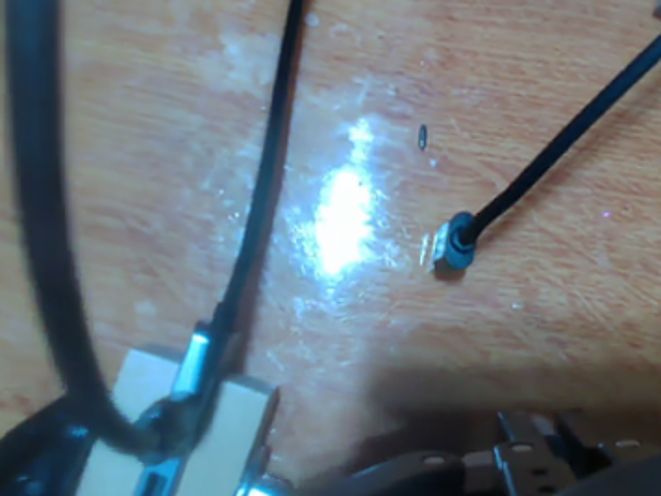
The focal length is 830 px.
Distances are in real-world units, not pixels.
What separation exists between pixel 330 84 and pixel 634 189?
0.364 ft

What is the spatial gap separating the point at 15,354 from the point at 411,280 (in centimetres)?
13.6

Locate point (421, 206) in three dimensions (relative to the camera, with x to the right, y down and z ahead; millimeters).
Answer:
(31, -14, 286)

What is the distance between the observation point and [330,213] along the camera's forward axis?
11.33 inches

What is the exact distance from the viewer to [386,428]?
0.284 meters

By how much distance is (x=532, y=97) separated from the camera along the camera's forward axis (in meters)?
0.284

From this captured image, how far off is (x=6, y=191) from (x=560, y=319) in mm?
193

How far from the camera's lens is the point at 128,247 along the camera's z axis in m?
0.292

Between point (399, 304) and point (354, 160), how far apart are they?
52mm

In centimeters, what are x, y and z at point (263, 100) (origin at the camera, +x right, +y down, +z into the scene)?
(-2.3, -5.1, 29.1)

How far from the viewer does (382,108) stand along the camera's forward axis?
0.288 m

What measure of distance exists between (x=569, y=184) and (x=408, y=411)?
0.314ft

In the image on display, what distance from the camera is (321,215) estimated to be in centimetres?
28.8

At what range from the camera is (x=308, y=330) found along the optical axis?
287mm

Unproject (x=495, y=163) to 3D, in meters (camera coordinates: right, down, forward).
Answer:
(0.057, -0.029, 0.284)

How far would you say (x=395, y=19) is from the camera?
0.289m

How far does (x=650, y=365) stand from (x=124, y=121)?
198mm

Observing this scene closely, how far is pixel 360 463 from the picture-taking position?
28.4 centimetres
